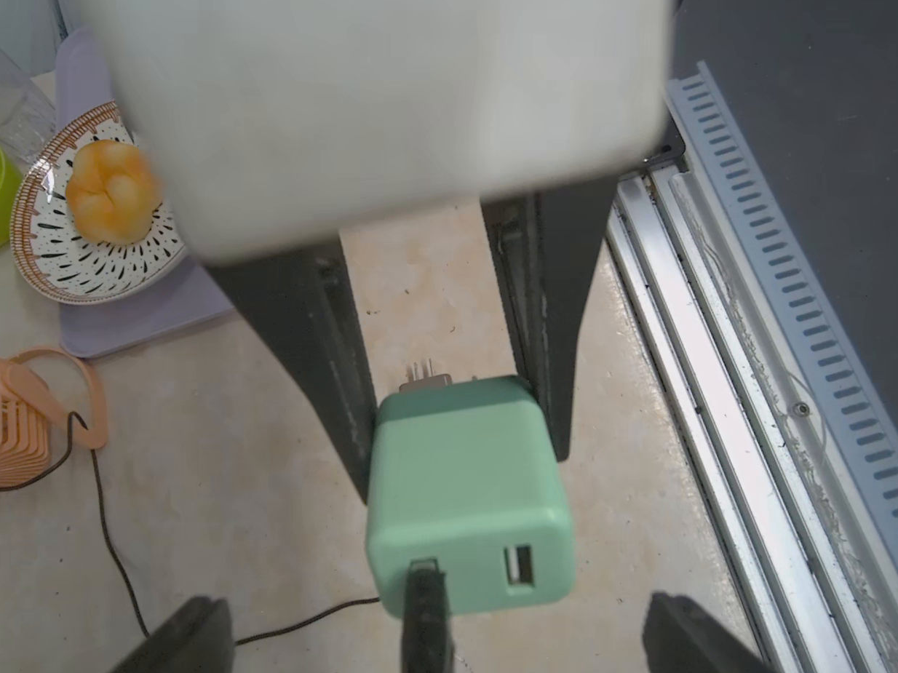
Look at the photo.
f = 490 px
the green adapter broader than 0.7 inches
A. Yes B. No
Answer: A
